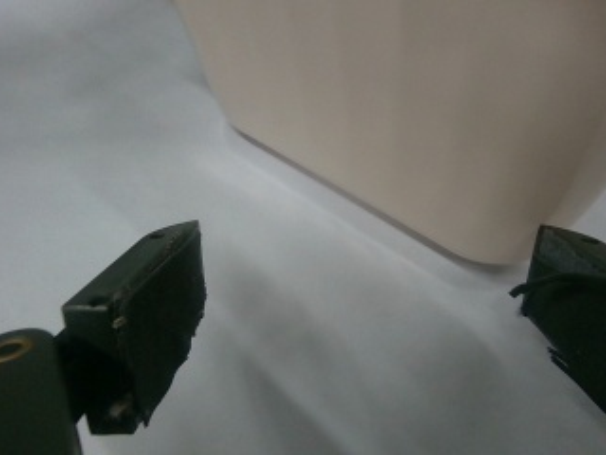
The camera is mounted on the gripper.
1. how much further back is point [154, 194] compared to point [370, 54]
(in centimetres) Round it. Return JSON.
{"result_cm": 6}
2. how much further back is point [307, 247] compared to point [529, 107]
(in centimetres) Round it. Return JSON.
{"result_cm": 6}
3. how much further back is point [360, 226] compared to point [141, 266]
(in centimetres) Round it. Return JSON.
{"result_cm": 7}
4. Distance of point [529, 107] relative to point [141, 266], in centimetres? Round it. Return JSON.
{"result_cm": 8}
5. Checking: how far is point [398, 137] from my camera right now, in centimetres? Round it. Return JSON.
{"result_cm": 11}
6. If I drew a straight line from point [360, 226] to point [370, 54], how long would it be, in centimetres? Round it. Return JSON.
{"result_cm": 6}
